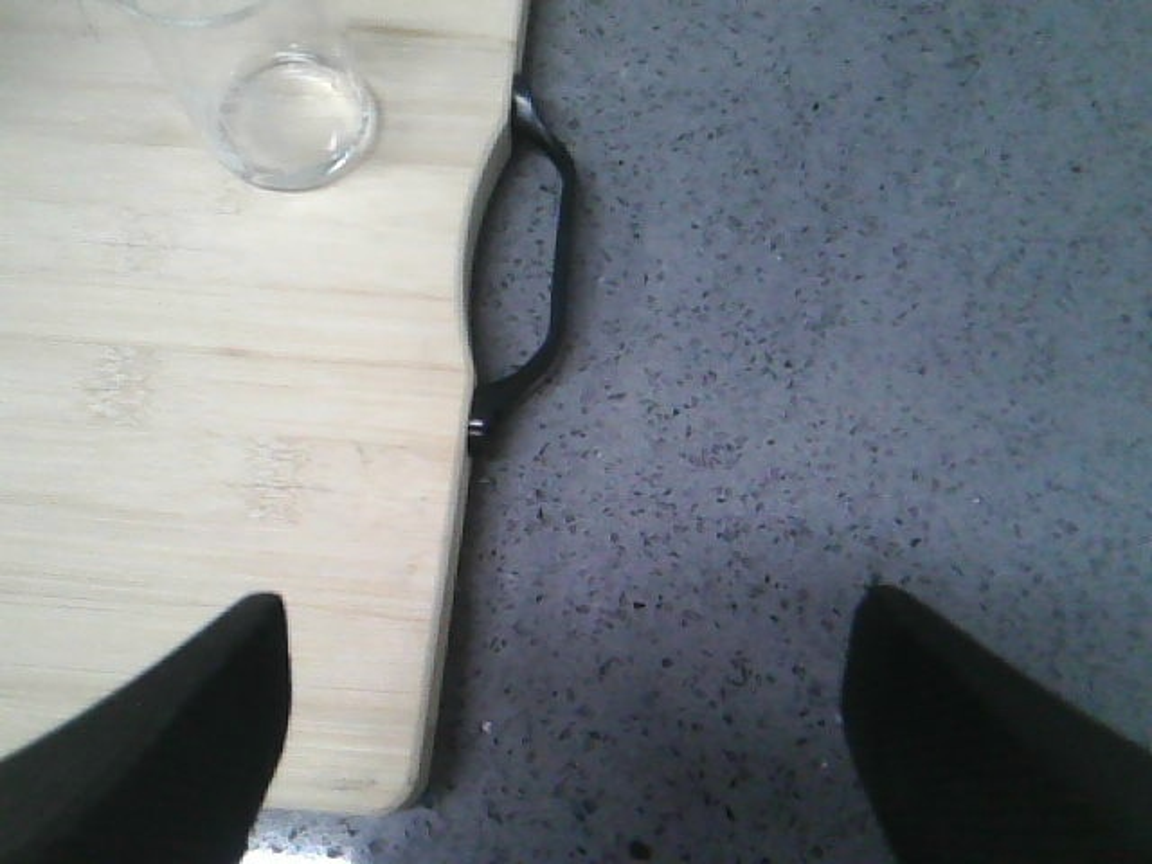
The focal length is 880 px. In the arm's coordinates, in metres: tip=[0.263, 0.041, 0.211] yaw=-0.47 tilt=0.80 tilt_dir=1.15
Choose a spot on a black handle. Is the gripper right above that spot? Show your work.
Black handle: pixel (494, 396)
Spot straight below the gripper: (609, 724)
Error right in the image ≈ -0.024 m
Error up in the image ≈ 0.075 m
Image right, in the arm's axes = (cos(yaw), sin(yaw)) = (cos(-0.47), sin(-0.47)) = (0.892, -0.453)
Image up, in the arm's axes = (-sin(yaw), cos(yaw)) = (0.453, 0.892)
Move = error right × image right + error up × image up = -0.024 × (0.892, -0.453) + 0.075 × (0.453, 0.892) = (0.013, 0.078) m
Goal = tip + move = (0.263, 0.041) + (0.013, 0.078) = (0.276, 0.119) m
Distance to move = √(0.013² + 0.078²) = 0.079 m
Lined up (within 0.02 m)? 0.079 ≥ 0.02, so no
